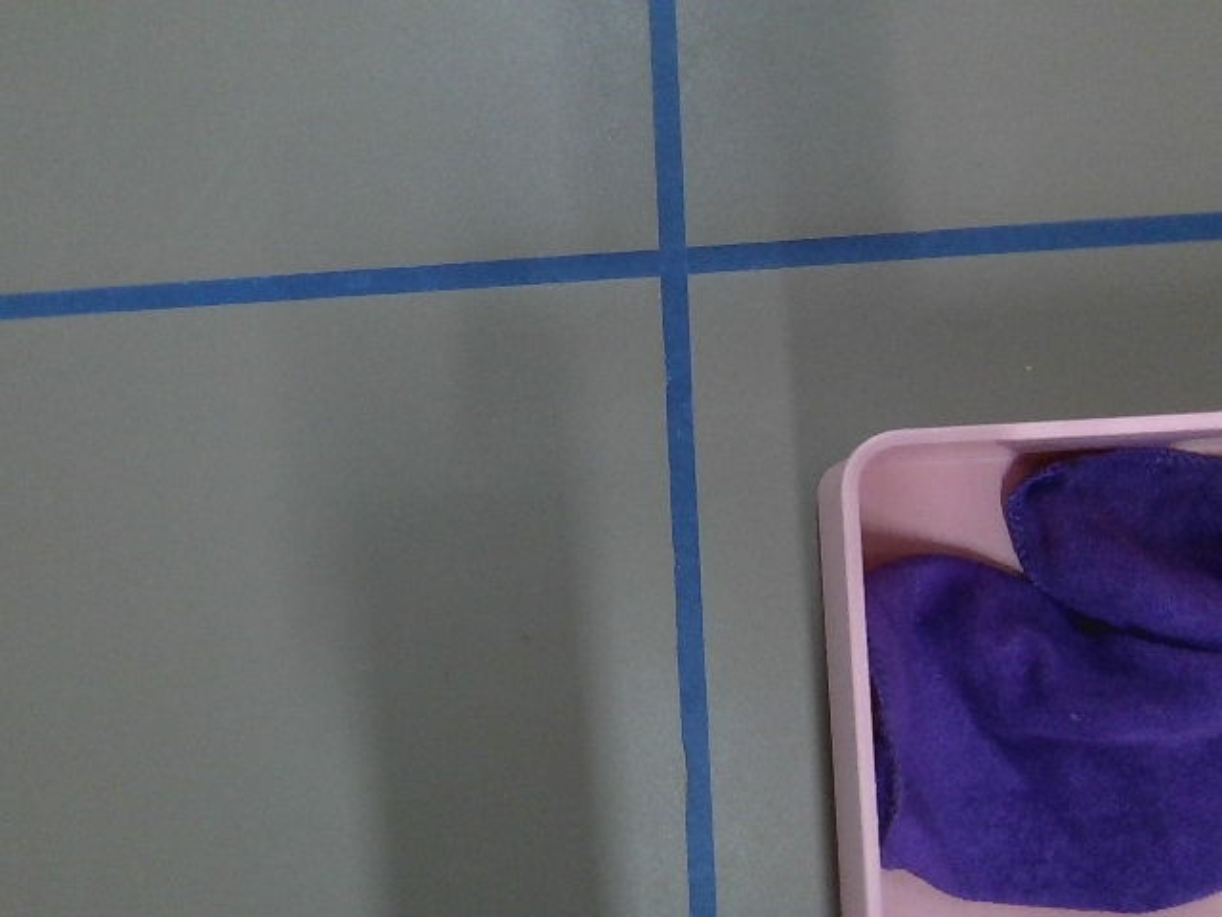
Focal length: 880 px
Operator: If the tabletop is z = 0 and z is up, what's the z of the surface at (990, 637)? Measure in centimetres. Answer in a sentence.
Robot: Its height is 2.4 cm.
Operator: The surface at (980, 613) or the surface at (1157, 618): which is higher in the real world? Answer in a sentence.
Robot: It's the surface at (1157, 618).
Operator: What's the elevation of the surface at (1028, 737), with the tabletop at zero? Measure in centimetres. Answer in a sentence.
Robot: It's 2.6 cm up.
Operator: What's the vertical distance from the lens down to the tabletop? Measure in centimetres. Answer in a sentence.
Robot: The camera is at 33.3 cm.
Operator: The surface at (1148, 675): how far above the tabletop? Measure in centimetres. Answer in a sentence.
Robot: It's 5.0 cm up.
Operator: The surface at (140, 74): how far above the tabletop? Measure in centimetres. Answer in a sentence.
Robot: Its height is 0.0 cm.
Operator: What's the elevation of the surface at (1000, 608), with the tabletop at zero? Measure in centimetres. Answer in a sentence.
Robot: It's 2.0 cm up.
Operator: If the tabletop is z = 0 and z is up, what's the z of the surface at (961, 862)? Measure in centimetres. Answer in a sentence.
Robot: Its height is 2.4 cm.
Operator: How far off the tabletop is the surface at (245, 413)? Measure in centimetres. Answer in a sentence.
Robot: Its height is 0.0 cm.
